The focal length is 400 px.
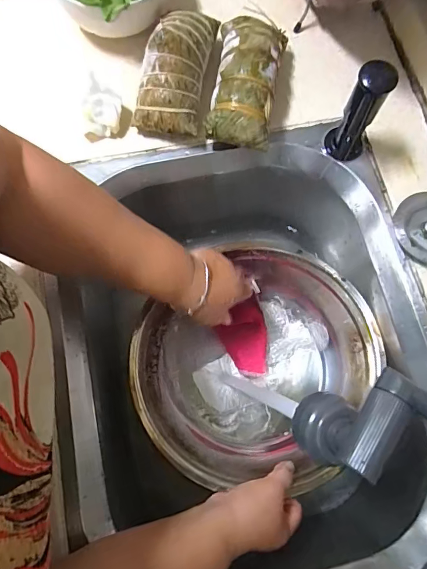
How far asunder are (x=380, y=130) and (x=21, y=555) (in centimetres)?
54.2

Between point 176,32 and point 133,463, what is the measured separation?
1.842 feet

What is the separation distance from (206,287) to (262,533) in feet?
0.795

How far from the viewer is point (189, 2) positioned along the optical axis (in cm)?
54.2

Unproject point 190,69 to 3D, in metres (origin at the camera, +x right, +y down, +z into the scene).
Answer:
(-0.026, -0.240, 0.447)

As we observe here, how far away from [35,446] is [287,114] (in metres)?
0.457

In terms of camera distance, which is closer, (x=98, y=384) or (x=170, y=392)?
(x=170, y=392)

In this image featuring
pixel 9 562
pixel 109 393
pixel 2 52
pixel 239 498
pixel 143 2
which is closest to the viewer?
pixel 9 562

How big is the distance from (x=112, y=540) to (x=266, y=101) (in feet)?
1.517

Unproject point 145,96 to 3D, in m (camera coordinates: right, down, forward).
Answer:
(-0.077, -0.215, 0.456)

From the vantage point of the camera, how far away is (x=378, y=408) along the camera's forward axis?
0.251 meters

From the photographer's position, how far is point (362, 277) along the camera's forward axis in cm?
51.6

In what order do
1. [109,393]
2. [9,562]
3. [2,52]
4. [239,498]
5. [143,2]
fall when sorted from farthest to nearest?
[2,52] > [109,393] > [143,2] > [239,498] > [9,562]

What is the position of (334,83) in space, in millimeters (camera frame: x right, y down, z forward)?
(155, -257, 511)

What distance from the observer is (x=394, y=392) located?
0.251m

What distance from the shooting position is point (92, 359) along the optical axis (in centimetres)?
60.1

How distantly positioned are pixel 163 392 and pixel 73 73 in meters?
0.609

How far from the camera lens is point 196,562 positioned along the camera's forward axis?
1.100 feet

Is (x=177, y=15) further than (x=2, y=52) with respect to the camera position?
No

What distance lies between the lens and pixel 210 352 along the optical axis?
566 mm

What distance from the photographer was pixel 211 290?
433mm

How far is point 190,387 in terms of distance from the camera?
0.550 m

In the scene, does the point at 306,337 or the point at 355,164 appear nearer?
the point at 355,164
